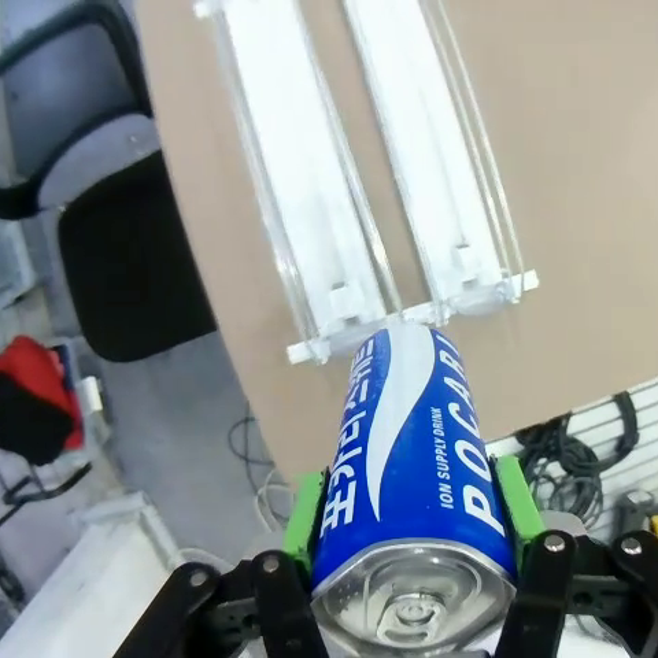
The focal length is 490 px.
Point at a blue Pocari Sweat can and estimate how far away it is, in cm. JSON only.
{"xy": [414, 551], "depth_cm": 10.1}
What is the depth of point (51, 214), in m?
1.233
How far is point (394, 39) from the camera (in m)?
0.399
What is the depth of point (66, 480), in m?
1.350
